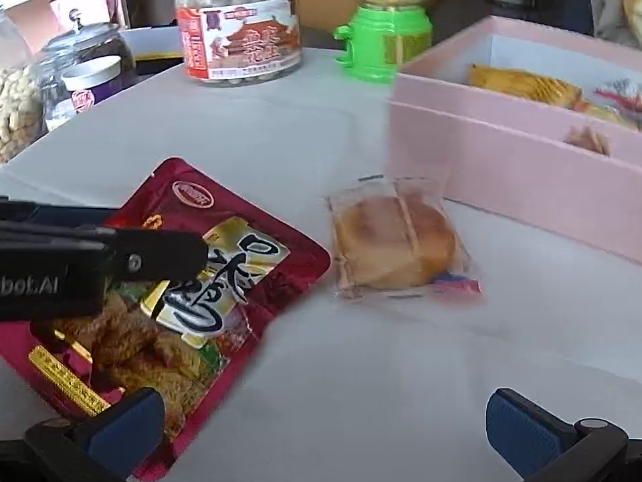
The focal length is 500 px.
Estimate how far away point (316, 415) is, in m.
0.172
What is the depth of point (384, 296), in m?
0.216
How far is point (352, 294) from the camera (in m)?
0.218
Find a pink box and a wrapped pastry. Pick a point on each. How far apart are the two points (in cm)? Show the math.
Pink box: at (571, 177), depth ≈ 22.0 cm
Wrapped pastry: at (394, 241), depth ≈ 21.3 cm
Gap across the image ≈ 9.7 cm
Depth gap = 22.0 - 21.3 = 0.7 cm
Straight-line distance = √(gap across the image² + depth gap²) = √(9.7² + 0.7²) = 9.7 cm
